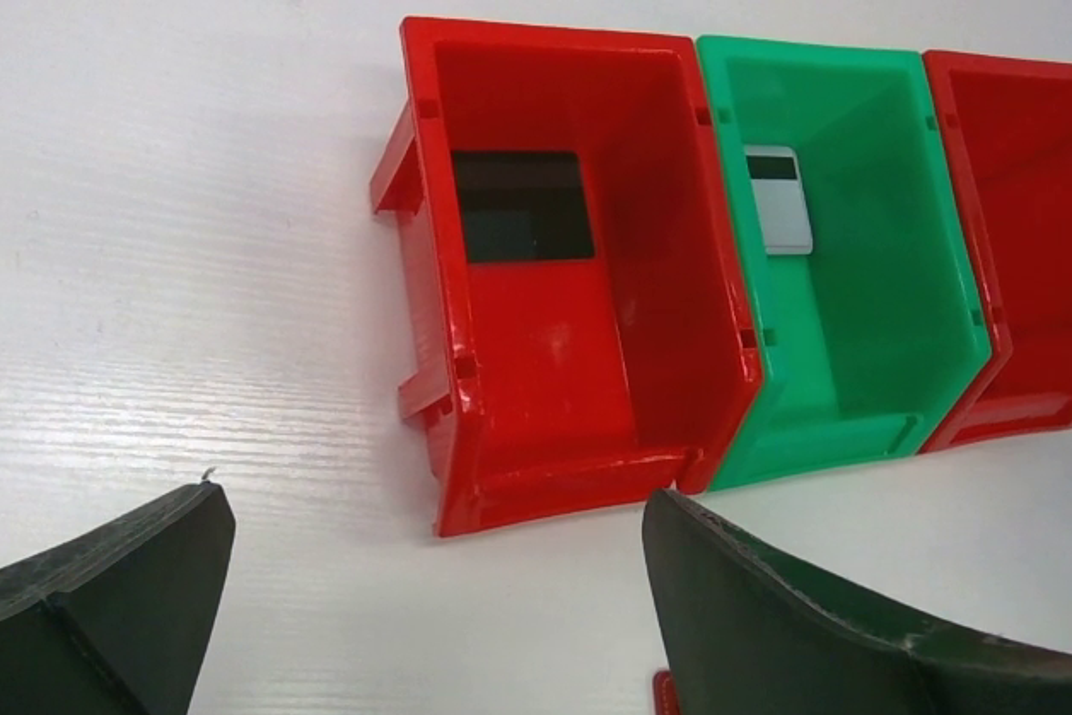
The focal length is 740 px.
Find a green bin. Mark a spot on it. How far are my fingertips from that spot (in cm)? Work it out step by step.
Where the fingertips would meet: at (433, 500), depth ≈ 14.9 cm
Green bin: at (871, 340), depth ≈ 35.6 cm
Forward = object depth - fingertip depth = 35.6 - 14.9 = 20.7 cm
Right of the fingertips ≈ 20.5 cm
Down from the fingertips ≈ -5.4 cm
Distance = sqrt(forward^2 + right^2 + down^2) = sqrt(20.7^2 + 20.5^2 + (-5.4)^2) = 29.6 cm
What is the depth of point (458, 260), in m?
0.243
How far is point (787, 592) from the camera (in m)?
0.089
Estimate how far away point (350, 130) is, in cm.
32.4
